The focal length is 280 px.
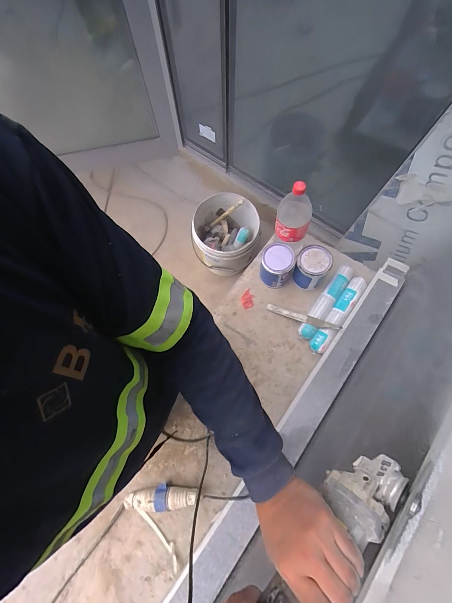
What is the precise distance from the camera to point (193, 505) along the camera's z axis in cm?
72.1

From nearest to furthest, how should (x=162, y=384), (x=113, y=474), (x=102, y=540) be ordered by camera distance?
(x=113, y=474) < (x=162, y=384) < (x=102, y=540)

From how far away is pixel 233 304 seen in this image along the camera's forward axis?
89.5 centimetres

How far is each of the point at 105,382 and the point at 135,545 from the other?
71.9 centimetres

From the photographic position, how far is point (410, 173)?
0.791 metres

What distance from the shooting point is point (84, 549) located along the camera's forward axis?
722mm

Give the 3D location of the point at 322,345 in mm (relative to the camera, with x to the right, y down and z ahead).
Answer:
(279, 127, 797)

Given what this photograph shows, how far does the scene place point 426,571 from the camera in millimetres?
352

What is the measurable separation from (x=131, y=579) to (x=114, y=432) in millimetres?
716

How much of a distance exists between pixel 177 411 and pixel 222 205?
96.4 cm

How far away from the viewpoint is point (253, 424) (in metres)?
0.338

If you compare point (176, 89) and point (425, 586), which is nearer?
point (425, 586)

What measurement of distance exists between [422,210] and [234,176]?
2.899 ft

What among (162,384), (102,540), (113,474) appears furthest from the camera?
(102,540)

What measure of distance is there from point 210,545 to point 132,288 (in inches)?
29.12

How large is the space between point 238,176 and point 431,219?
0.880 m

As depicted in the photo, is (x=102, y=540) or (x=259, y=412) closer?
(x=259, y=412)

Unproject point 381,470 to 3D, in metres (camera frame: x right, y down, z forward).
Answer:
(0.189, 0.205, 0.333)

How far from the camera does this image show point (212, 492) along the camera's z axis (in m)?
0.736

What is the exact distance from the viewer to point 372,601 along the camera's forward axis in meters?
0.316

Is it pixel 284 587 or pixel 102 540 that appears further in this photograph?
pixel 102 540

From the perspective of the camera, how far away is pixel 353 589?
0.271 meters

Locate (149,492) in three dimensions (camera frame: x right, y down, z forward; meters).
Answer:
(-0.200, 0.501, 0.723)
